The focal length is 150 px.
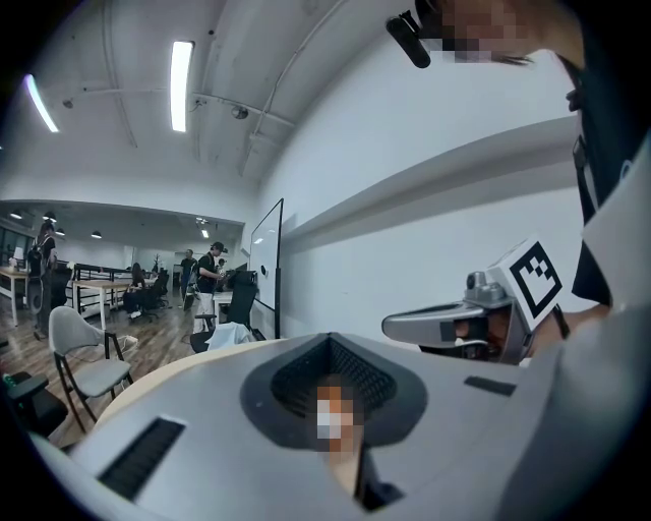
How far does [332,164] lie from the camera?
0.897m

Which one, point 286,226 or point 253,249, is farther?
point 253,249

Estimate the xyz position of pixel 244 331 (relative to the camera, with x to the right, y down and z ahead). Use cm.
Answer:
(-73.1, 63.5, 120.8)

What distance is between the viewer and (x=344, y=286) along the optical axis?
0.940 m

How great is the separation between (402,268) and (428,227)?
209mm

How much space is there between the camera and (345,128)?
0.819m

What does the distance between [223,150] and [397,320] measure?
345.5 centimetres

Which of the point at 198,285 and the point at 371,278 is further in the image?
the point at 198,285

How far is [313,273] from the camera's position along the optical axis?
1.231 m

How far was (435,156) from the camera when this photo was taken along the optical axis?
0.399m

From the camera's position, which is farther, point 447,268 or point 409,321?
point 447,268

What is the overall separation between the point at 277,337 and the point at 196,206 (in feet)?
9.344

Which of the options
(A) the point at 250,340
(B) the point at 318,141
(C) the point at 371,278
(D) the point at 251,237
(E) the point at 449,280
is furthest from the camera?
(D) the point at 251,237

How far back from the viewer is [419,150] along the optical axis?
17.53 inches

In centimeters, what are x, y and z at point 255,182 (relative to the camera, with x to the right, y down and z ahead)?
(-154.7, -170.2, 298.7)

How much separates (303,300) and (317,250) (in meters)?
0.465

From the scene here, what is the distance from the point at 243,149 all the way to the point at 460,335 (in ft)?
10.899

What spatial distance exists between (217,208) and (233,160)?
1.009 meters

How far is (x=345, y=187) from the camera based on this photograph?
2.528 feet

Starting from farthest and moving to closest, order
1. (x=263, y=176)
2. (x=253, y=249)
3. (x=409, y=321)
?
(x=263, y=176) → (x=253, y=249) → (x=409, y=321)

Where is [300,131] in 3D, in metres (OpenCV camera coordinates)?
(-0.304, -1.506, 1.479)

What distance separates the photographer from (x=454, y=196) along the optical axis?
0.473 m

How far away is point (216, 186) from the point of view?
2472 mm
